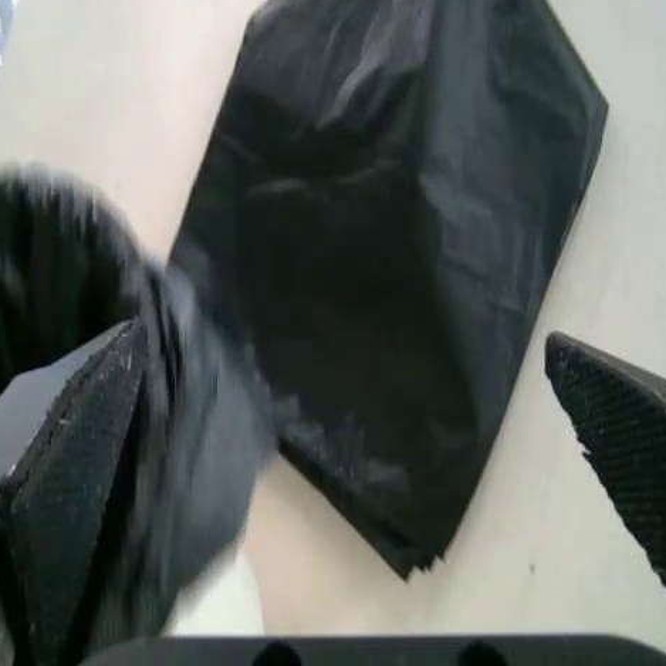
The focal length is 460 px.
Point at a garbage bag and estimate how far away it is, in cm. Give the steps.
Pixel: (401, 155)
Endpoints: (197, 180), (538, 305)
Span in the image = √((538 - 197)² + (305 - 180)²) = 363 px
Actual span ≈ 29.7 cm
Depth = focal length · actual span / span in the image = 460 · 29.7 / 363 = 37.6 cm
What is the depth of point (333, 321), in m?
0.371
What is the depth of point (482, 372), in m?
0.321
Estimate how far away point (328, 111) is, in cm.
38.1
